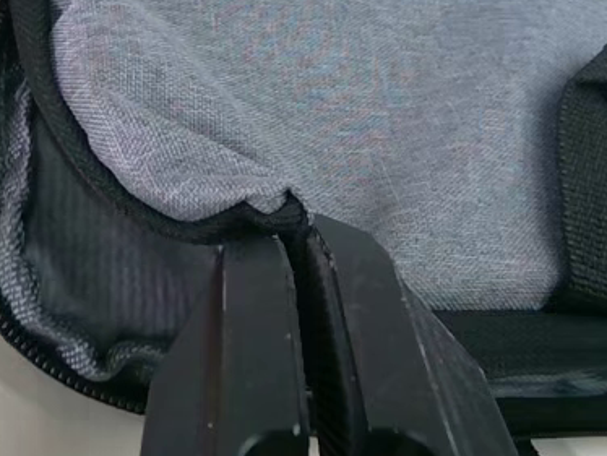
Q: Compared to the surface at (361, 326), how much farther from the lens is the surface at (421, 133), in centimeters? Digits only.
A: 6.2
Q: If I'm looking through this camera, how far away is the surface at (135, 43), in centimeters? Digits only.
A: 11.0
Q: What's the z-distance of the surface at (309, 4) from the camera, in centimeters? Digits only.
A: 13.8
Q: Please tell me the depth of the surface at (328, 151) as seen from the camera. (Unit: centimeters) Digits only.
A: 12.1
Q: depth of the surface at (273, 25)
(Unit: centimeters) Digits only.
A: 13.1
